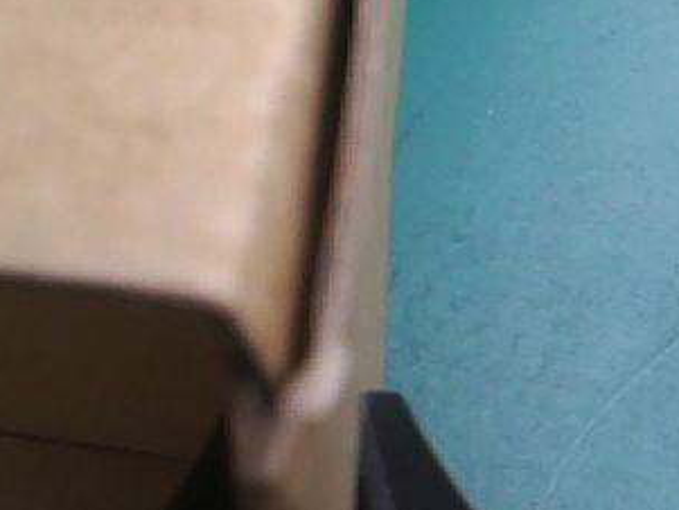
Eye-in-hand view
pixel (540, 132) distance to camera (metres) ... 0.287
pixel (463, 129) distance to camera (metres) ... 0.289
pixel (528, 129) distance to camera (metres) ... 0.288
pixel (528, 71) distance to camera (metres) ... 0.296
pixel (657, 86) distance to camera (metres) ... 0.291
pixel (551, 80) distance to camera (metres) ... 0.294
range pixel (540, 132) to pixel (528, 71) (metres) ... 0.019
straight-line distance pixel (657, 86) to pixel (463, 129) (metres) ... 0.052
